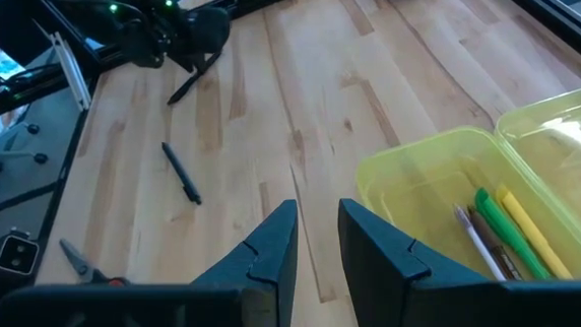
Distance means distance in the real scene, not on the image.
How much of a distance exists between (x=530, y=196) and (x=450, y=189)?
0.067 m

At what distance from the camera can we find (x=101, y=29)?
0.387 metres

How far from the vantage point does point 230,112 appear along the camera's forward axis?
502 mm

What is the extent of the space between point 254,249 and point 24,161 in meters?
2.678

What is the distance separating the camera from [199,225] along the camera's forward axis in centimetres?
39.9

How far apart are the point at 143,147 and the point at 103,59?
0.316 meters

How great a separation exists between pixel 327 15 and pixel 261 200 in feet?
1.188

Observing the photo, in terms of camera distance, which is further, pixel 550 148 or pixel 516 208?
pixel 550 148

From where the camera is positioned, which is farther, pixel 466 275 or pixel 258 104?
pixel 258 104

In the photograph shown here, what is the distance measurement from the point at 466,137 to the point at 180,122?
404 millimetres

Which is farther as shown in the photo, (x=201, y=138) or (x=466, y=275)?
(x=201, y=138)

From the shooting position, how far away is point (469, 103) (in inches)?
15.00

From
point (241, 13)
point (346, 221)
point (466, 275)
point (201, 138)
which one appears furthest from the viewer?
point (241, 13)

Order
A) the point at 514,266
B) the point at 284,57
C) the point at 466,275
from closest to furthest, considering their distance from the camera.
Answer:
1. the point at 466,275
2. the point at 514,266
3. the point at 284,57

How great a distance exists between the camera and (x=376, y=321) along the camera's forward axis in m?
0.076

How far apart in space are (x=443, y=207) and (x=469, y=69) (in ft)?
0.648

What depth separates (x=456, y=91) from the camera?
0.396 m

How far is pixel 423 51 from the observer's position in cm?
45.1

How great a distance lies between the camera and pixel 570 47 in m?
0.382

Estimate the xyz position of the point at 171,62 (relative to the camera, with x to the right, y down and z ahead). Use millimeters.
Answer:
(-232, -197, 642)

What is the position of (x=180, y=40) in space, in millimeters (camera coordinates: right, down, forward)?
(-161, -180, 480)

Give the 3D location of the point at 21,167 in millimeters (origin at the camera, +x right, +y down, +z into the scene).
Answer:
(-1713, 23, 2100)

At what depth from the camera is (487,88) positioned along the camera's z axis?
384mm
